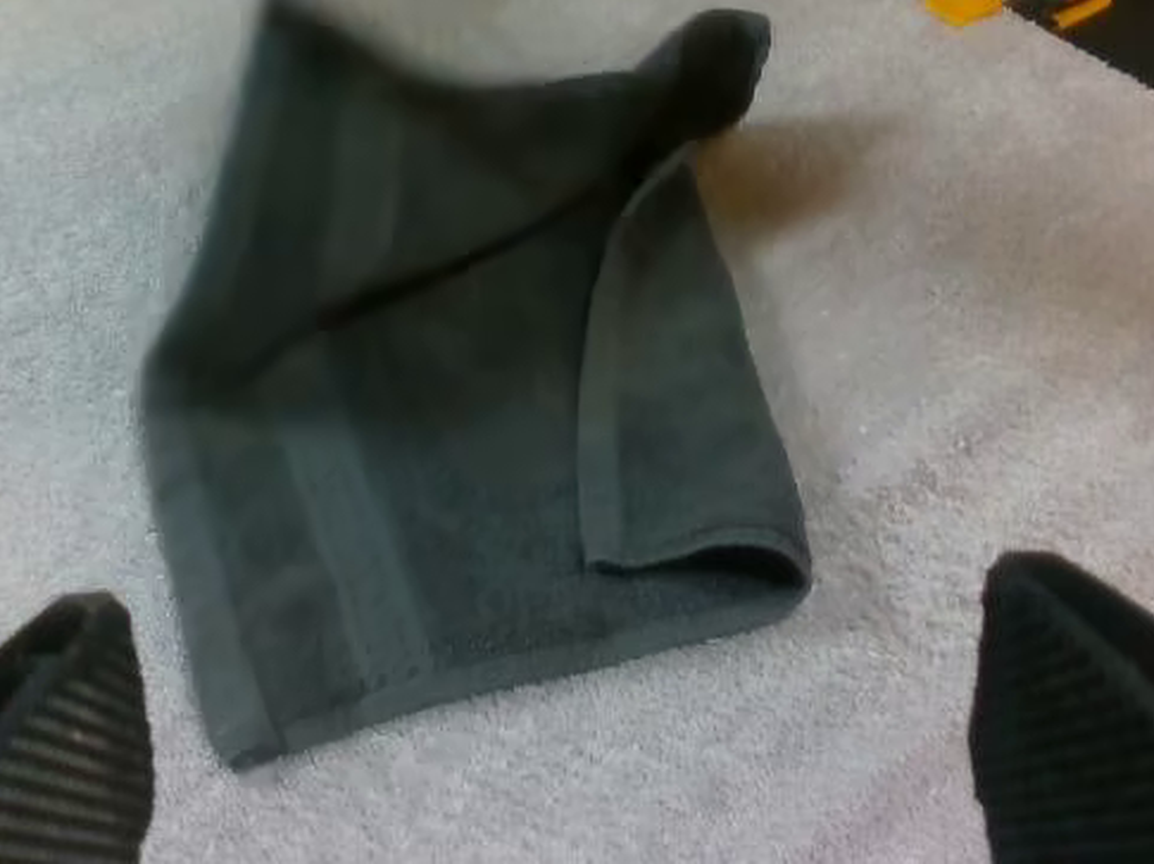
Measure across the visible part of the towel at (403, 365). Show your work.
Real span ~ 21.5 cm
Edges: (143, 386), (745, 339)
Apparent span = sqrt((745 - 143)**2 + (386 - 339)**2) = 604 px
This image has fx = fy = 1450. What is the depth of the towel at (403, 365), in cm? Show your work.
Depth = focal length * real span / apparent span = 1450 * 21.5 / 604 = 51.6 cm
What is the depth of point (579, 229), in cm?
56.2
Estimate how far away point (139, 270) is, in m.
0.54
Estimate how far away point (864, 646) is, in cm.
45.3
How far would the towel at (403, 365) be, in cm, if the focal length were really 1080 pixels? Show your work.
Depth = focal length * real span / apparent span = 1080 * 21.5 / 604 = 38.4 cm
